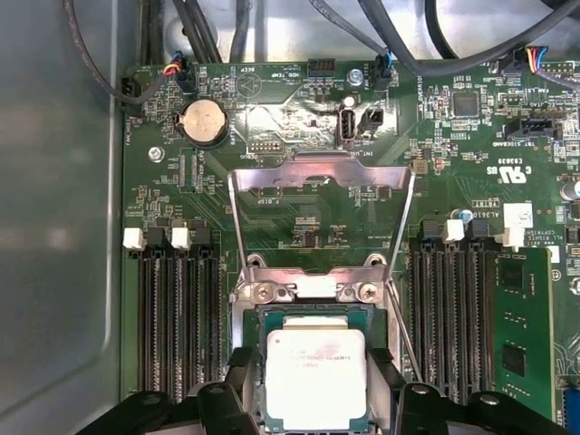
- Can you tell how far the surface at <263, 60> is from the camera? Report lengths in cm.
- 18.7 cm
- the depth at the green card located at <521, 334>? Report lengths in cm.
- 14.0 cm
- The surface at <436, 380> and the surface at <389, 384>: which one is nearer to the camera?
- the surface at <389, 384>
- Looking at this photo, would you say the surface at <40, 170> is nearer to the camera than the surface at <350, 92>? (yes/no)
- yes
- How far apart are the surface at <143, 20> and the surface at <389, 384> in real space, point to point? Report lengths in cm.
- 20.5 cm
